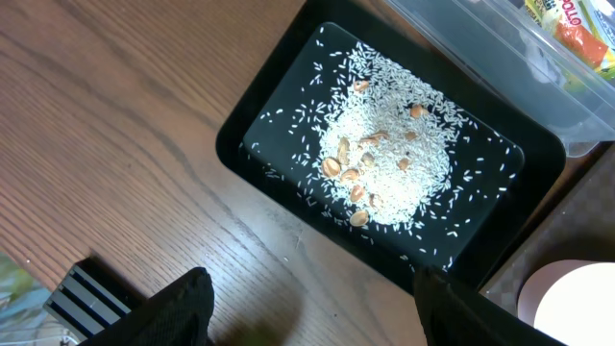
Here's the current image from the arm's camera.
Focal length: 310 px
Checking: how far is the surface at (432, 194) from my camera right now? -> About 31.1 centimeters from the camera.
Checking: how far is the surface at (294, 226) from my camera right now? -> About 32.4 centimeters from the camera.
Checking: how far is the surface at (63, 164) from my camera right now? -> About 33.7 centimeters from the camera.
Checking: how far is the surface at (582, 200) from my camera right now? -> About 30.2 centimeters from the camera.
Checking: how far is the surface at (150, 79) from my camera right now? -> About 32.8 centimeters from the camera.
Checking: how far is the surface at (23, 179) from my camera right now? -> About 34.1 centimeters from the camera.
